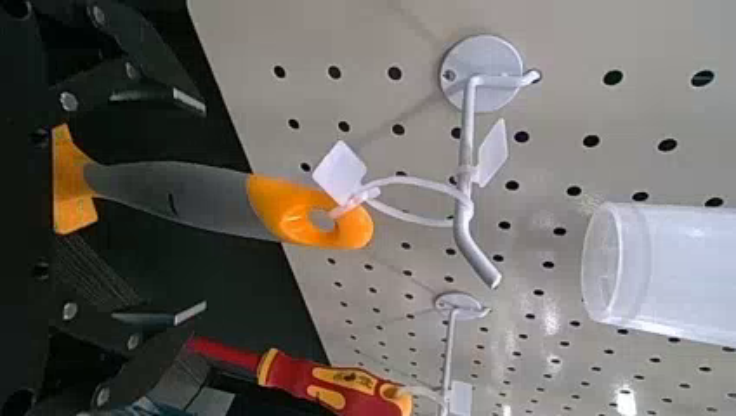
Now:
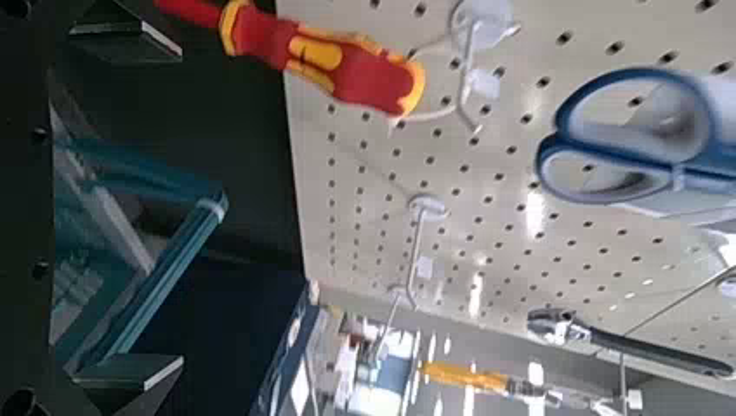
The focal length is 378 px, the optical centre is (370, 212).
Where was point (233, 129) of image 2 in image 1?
[277, 331]
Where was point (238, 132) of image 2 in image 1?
[282, 333]
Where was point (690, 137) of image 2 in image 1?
out of view
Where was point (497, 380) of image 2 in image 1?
out of view
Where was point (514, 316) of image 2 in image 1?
out of view
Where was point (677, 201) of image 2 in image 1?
out of view
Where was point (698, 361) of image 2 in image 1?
out of view
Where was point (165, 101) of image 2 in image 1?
[222, 314]
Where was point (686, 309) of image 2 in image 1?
out of view
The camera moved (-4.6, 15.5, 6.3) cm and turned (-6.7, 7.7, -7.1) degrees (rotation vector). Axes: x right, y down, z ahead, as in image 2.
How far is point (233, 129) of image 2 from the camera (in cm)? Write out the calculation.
Match in image 1: (277, 331)
Lens distortion: small
With the camera's turn undone = (277, 331) rotated by (6.7, -7.7, 7.1) degrees = (213, 273)
Shift in y = 273 − 129 = 144 px
Pixels from centre = 273 − 212 = 61 px
Depth = (focal length × move down − pixels from centre × move ahead) ÷ shift = (378 × 15.5 − 61 × 6.3) ÷ 144 = (5859 − 384.3) ÷ 144 = 5474.7 ÷ 144 = 38.0 cm
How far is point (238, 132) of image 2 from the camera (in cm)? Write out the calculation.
Match in image 1: (282, 333)
Lens distortion: small
With the camera's turn undone = (282, 333) rotated by (6.7, -7.7, 7.1) degrees = (218, 275)
Shift in y = 275 − 132 = 143 px
Pixels from centre = 275 − 212 = 63 px
Depth = (focal length × move down − pixels from centre × move ahead) ÷ shift = (378 × 15.5 − 63 × 6.3) ÷ 143 = (5859 − 396.9) ÷ 143 = 5462.1 ÷ 143 = 38.2 cm
